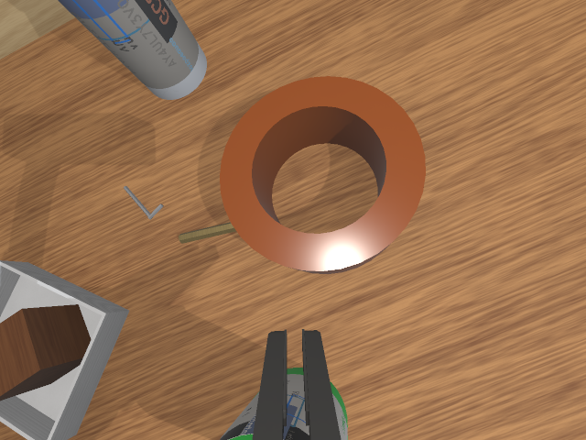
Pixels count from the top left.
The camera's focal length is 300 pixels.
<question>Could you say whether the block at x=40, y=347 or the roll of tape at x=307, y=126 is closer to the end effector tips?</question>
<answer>roll of tape</answer>
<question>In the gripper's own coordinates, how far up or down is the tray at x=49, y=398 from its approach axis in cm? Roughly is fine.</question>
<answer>down: 13</answer>
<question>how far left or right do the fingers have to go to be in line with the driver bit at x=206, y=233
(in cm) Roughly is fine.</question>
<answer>left: 6</answer>
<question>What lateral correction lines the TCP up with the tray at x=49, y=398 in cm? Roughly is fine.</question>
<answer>left: 18</answer>
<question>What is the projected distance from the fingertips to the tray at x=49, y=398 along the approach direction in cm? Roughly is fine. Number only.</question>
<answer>6</answer>
